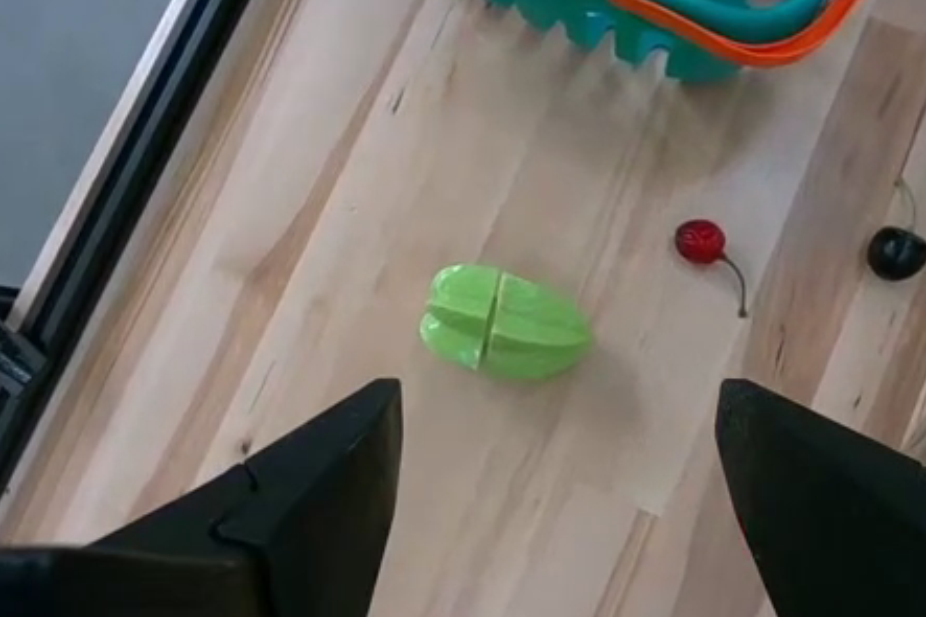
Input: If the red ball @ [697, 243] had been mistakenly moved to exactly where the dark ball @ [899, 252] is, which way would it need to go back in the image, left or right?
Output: left
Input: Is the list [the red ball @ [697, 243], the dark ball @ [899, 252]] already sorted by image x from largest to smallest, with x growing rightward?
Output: no
